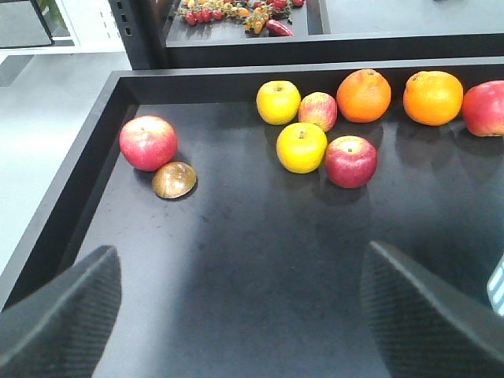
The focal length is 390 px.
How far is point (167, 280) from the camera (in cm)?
52.6
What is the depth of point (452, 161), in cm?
63.5
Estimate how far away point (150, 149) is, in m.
0.622
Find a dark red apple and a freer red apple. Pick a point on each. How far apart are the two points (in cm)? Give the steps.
Dark red apple: pixel (147, 138), depth ≈ 62.0 cm
Freer red apple: pixel (483, 100), depth ≈ 62.1 cm
Difference in the image plane ≈ 53.7 cm
Depth difference = 62.1 - 62.0 = 0.1 cm
Total distance = sqrt(difference in the image plane^2 + depth difference^2) = sqrt(53.7^2 + 0.1^2) = 53.7 cm
